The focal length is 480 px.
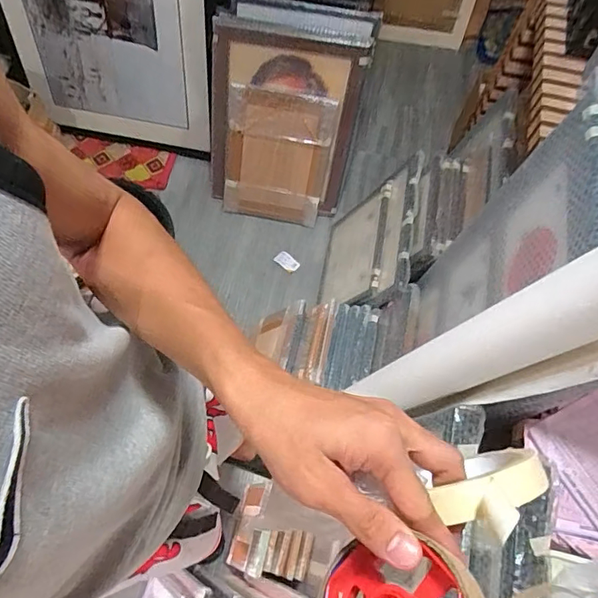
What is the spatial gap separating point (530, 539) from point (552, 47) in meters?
1.043

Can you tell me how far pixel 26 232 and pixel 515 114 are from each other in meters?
1.402

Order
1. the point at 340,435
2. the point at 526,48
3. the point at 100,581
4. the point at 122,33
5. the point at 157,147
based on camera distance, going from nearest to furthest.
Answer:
1. the point at 340,435
2. the point at 100,581
3. the point at 526,48
4. the point at 122,33
5. the point at 157,147

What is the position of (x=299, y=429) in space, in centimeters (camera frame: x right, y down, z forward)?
(-0.1, 6.6, 23.8)

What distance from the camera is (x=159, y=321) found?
320mm

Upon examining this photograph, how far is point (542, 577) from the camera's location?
54.0 centimetres

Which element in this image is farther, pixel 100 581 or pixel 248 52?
pixel 248 52

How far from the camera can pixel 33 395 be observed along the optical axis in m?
0.209

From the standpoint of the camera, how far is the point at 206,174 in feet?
6.301

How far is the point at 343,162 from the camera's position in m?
1.641

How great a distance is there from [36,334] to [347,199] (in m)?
1.878

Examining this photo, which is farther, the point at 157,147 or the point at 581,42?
the point at 157,147

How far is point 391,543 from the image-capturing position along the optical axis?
225mm

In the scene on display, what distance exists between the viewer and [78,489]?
25.8 cm

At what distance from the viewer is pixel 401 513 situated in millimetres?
235

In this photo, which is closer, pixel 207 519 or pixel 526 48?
pixel 207 519

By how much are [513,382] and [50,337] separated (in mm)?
587

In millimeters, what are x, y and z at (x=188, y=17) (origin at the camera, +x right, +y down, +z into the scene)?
(-349, -858, 1489)

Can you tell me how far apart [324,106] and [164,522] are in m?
1.349

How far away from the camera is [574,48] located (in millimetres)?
1082

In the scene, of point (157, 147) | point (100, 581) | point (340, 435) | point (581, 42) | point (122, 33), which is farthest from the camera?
point (157, 147)

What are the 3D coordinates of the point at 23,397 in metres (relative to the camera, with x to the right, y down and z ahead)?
(-0.124, 0.045, 0.202)

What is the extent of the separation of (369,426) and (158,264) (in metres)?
0.188
